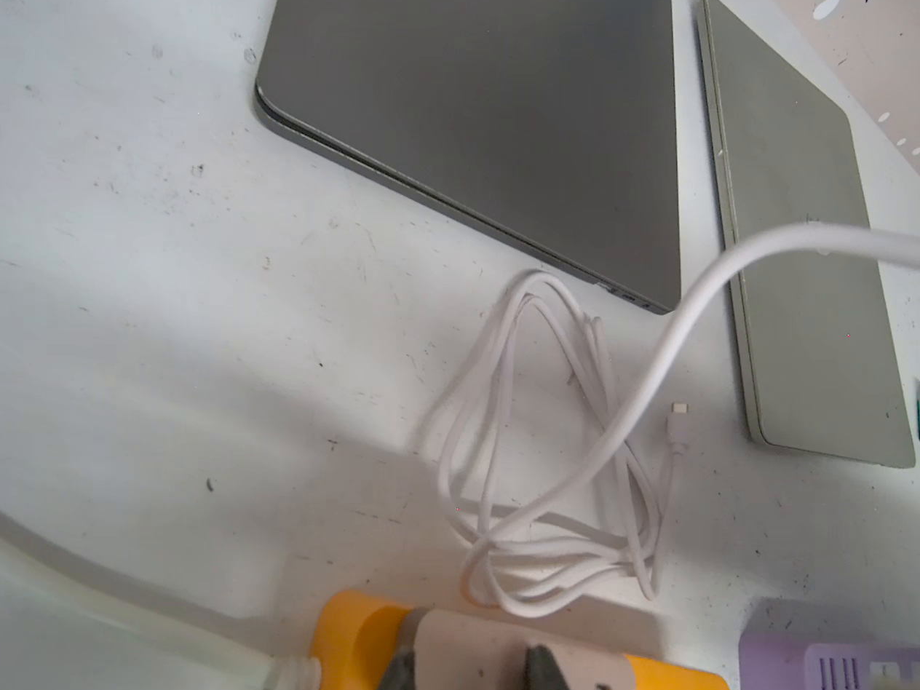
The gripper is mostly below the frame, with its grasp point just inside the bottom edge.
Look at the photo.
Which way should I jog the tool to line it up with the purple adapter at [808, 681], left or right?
right

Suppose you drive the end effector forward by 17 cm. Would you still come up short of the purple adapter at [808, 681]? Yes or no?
no

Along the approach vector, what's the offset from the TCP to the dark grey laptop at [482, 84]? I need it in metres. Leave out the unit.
0.18

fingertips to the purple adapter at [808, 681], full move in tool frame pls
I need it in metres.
right 0.15, down 0.12 and forward 0.08

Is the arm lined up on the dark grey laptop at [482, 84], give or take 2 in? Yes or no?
no

